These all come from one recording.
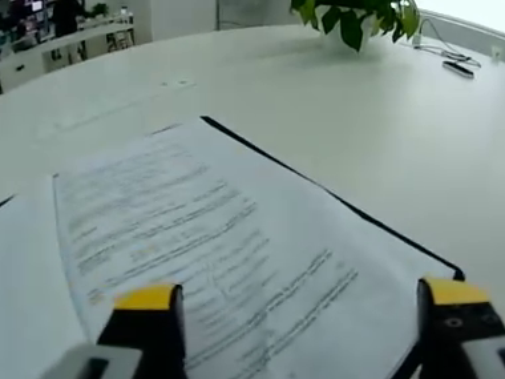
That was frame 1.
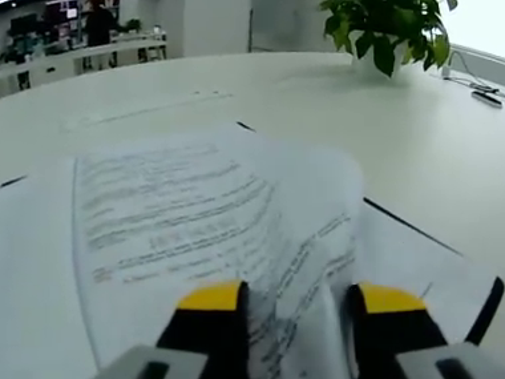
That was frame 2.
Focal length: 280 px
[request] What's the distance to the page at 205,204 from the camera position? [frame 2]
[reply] Roughly 184 mm
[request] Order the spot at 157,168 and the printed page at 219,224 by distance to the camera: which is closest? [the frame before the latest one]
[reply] The printed page at 219,224
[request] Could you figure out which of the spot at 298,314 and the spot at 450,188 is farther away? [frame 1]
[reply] The spot at 450,188
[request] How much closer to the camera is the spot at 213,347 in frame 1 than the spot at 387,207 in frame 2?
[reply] 70 mm
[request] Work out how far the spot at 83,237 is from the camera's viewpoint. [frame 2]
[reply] Roughly 152 mm
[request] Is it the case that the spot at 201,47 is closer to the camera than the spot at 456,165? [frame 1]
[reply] No
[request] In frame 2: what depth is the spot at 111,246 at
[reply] Roughly 147 mm
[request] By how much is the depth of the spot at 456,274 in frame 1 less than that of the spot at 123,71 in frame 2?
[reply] 596 mm
